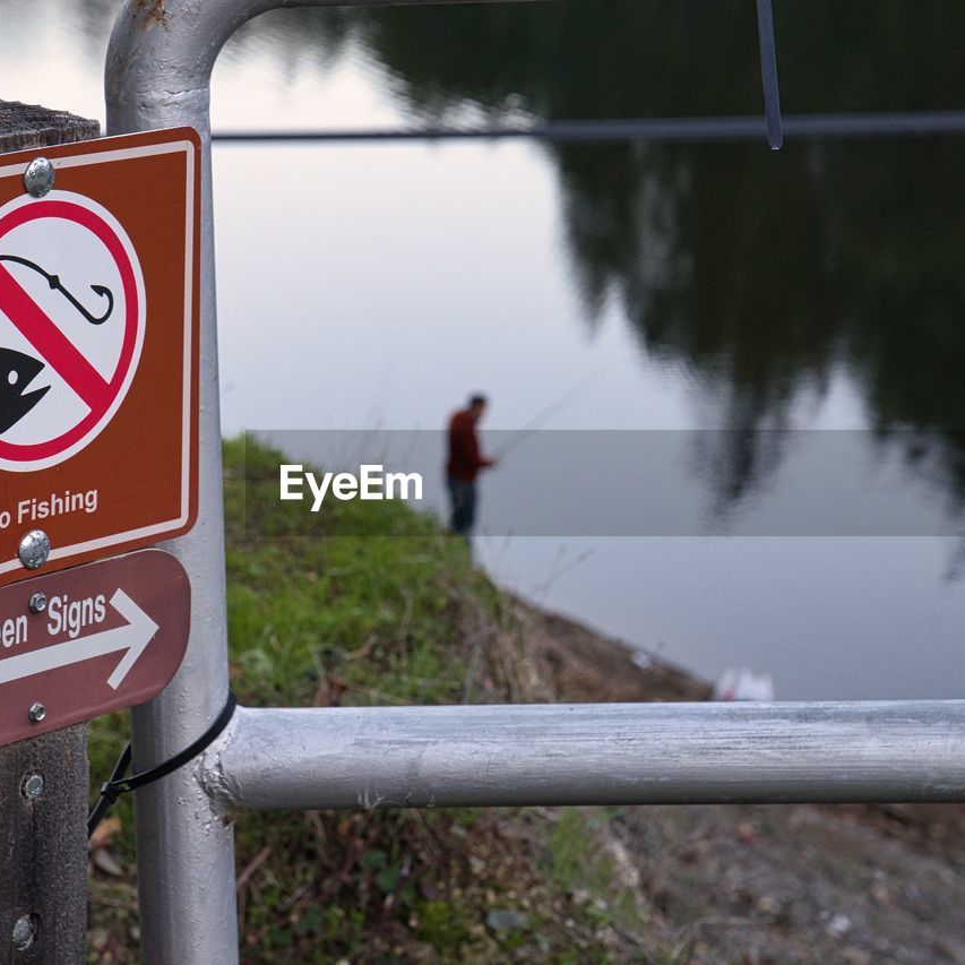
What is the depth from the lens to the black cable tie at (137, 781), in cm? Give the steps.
Edges: (89, 814), (237, 702)
Physical size across the view ≈ 13.3 cm
Apparent size = sqrt((237 - 89)^2 + (814 - 702)^2) = 186 px
Focal length ≈ 3450 px
Distance from the camera = focal length * physical size / apparent size = 3450 * 13.3 / 186 = 246.7 cm
